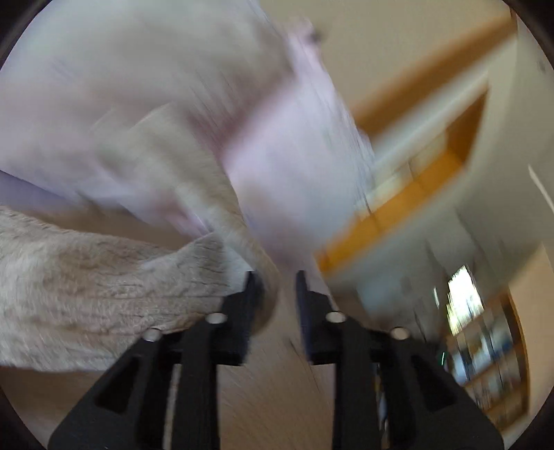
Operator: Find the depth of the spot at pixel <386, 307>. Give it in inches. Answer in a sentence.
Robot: Measured from the camera, the spot at pixel <386, 307> is 84.2 inches away.
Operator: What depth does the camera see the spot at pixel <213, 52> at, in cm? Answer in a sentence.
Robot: Measured from the camera, the spot at pixel <213, 52> is 16.4 centimetres away.
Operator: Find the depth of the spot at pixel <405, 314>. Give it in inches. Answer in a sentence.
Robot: The spot at pixel <405, 314> has a depth from the camera of 79.7 inches.
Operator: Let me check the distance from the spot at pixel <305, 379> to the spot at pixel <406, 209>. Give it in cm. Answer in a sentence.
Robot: The distance from the spot at pixel <305, 379> to the spot at pixel <406, 209> is 158.6 centimetres.
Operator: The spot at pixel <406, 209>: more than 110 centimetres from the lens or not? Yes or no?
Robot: Yes.
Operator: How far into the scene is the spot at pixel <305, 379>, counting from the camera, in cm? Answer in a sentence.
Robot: In this image, the depth of the spot at pixel <305, 379> is roughly 26.6 centimetres.
